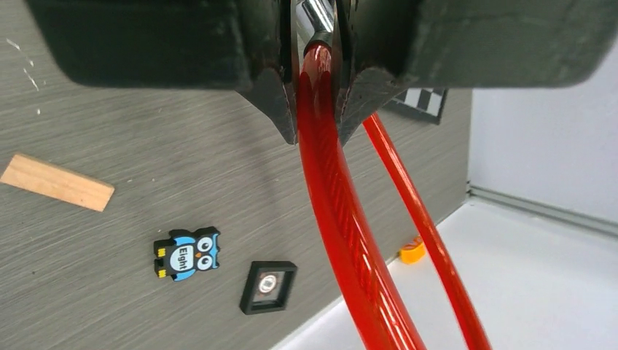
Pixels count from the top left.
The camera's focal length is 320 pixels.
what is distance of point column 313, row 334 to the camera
52.9 centimetres.
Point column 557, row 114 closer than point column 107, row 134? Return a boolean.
False
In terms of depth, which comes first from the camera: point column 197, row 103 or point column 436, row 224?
Point column 197, row 103.
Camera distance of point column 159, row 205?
33.4 centimetres.
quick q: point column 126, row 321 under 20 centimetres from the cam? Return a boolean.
False
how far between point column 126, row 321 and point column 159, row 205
13.4 centimetres.
